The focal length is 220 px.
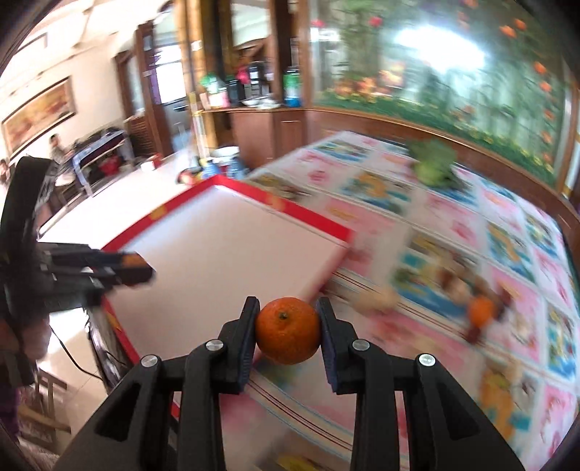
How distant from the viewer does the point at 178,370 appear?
0.06m

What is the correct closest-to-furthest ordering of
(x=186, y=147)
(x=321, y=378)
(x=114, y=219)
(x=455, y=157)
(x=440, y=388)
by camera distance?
(x=440, y=388) → (x=321, y=378) → (x=455, y=157) → (x=114, y=219) → (x=186, y=147)

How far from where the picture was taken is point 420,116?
92.5 cm

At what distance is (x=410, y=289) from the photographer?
0.22m

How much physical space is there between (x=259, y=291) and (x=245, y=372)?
0.15 m

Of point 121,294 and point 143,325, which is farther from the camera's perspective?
point 121,294

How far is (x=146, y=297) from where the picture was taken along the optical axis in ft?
0.70

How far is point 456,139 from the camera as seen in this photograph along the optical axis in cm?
82.1

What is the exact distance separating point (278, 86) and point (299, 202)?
134.4 centimetres

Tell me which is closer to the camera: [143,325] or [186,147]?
[143,325]

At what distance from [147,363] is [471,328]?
0.27m

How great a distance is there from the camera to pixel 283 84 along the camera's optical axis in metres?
1.22

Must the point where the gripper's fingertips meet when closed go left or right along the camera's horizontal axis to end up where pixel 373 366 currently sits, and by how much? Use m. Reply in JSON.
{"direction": "right", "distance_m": 0.028}

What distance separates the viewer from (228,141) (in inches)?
75.77

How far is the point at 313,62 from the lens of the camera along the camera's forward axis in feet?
3.45

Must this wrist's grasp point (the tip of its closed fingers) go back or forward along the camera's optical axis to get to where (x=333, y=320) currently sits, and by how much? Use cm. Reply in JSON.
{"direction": "back", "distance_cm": 3.6}

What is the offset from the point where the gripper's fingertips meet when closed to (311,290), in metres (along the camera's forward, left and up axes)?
(0.087, -0.022, -0.008)

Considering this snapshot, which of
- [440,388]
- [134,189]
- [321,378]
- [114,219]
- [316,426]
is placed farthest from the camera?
[134,189]

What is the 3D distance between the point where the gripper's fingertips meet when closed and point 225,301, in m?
0.11

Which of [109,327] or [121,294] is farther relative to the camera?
[121,294]

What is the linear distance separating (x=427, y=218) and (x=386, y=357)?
31.8 cm

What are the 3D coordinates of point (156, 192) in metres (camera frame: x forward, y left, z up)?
(2.029, 1.383, 0.553)

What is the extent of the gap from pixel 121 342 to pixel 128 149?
3748 mm

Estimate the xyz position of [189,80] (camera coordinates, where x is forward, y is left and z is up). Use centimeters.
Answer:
(149.9, 90.5, 152.6)

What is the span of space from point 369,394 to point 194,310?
0.639 ft

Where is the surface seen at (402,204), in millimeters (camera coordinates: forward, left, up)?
(338, -194, 68)

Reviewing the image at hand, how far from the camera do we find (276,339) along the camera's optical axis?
0.295 feet
